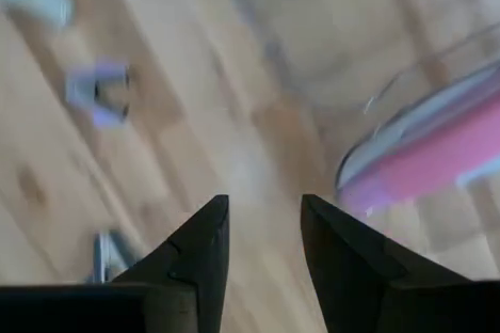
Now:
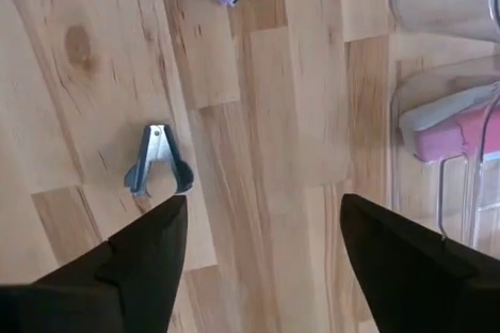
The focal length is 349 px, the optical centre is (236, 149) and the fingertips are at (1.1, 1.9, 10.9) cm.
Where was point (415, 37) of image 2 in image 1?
[320, 94]
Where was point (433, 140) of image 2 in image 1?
[354, 194]
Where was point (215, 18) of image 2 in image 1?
[124, 132]
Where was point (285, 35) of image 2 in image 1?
[188, 127]
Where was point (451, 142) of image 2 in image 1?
[373, 192]
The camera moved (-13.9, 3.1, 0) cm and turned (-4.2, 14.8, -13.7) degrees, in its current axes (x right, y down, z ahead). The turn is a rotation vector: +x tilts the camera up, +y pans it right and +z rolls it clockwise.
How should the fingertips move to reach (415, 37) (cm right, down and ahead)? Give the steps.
In image 1: (320, 94)
Lens distortion: small
With the camera's turn undone = (320, 94) rotated by (4.2, -14.8, 13.7) degrees = (243, 80)
Shift in x = 243 − 415 = -172 px
Pixels from centre = 243 − 236 = 7 px
Depth = (focal length × move right − pixels from centre × move ahead) / shift = (349 × (-13.9) − 7 × 0) / (-172) = (-4851.1 − 0) / (-172) = -4851.1 / (-172) = 28.2 cm
Right of the camera = (x − centre x) × depth / focal length = (415 − 236) × 28.2 / 349 = 14.5 cm
Down from the camera = (y − centre y) × depth / focal length = (37 − 149) × 28.2 / 349 = -9.0 cm
From the fingertips = (right, down, depth) − fingertips = (14.5, -9.0, 28.2) − (1.1, 1.9, 10.9) = (13.4, -10.9, 17.3) cm
Would the fingertips close on that exact spot? no
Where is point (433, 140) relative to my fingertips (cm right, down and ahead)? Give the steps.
In image 1: (354, 194)
Lens distortion: small
With the camera's turn undone = (354, 194) rotated by (4.2, -14.8, 13.7) degrees = (250, 182)
Shift in x = 250 − 433 = -183 px
Pixels from centre = 250 − 236 = 14 px
Depth = (focal length × move right − pixels from centre × move ahead) / shift = (349 × (-13.9) − 14 × 0) / (-183) = (-4851.1 − 0) / (-183) = -4851.1 / (-183) = 26.5 cm
Right of the camera = (x − centre x) × depth / focal length = (433 − 236) × 26.5 / 349 = 15.0 cm
Down from the camera = (y − centre y) × depth / focal length = (140 − 149) × 26.5 / 349 = -0.7 cm
From the fingertips = (right, down, depth) − fingertips = (15.0, -0.7, 26.5) − (1.1, 1.9, 10.9) = (13.9, -2.6, 15.6) cm
Would the fingertips close on that exact spot? no
